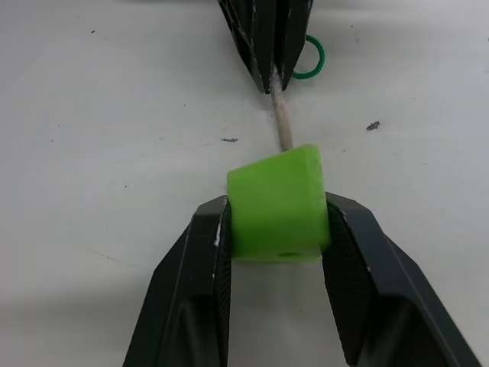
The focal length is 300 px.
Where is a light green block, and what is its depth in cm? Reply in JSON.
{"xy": [276, 202], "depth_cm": 8.2}
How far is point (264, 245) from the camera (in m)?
0.080
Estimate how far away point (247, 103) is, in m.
0.119
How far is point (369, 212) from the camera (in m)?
0.074
